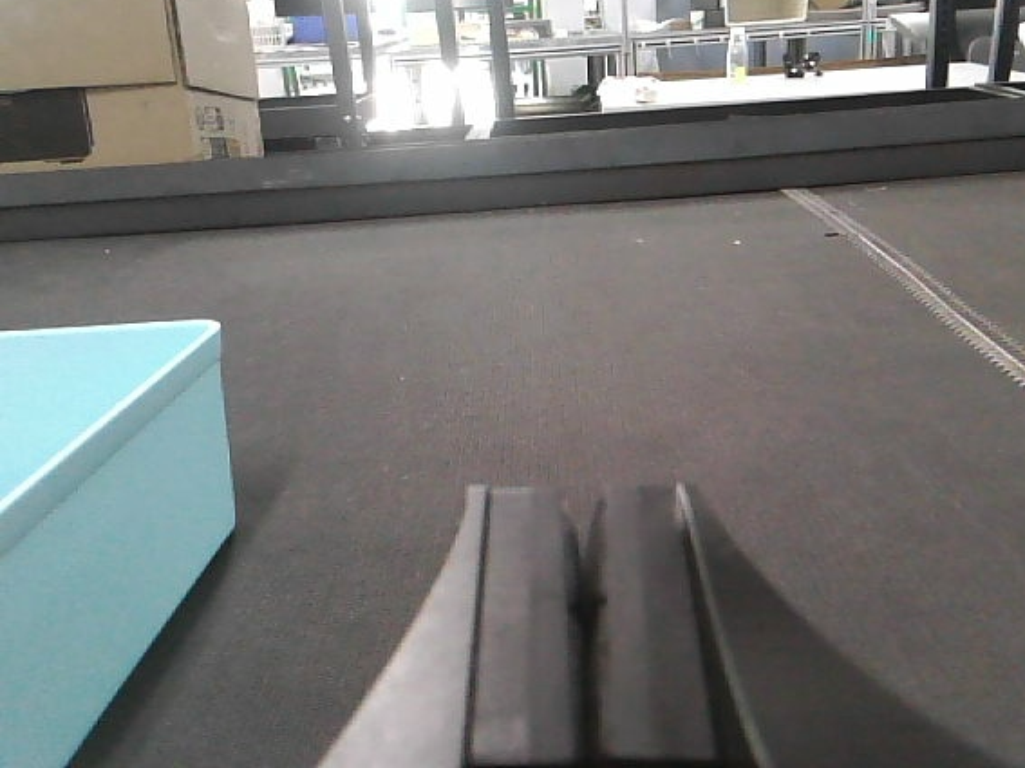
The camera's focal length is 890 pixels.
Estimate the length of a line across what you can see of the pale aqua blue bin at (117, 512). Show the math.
Actual size: about 15.9 cm
Opposite edges: (117, 326), (117, 691)
Size in pixels = 691 - 326 = 365 px
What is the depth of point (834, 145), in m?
0.979
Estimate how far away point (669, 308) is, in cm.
66.6
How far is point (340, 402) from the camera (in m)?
0.554
